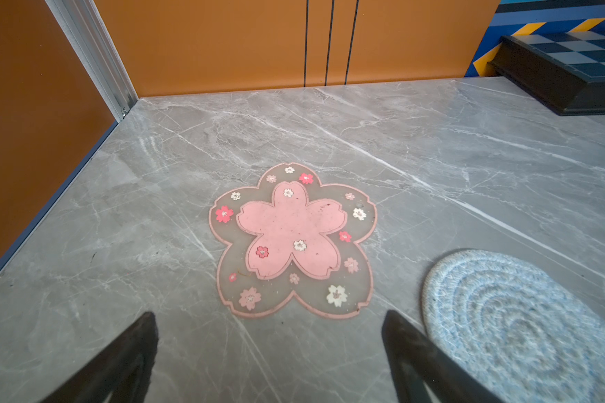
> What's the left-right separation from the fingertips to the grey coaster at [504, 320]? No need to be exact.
15 cm to the right.
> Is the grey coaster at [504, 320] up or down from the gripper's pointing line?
Down.
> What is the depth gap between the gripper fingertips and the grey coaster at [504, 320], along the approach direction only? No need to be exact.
4 cm.
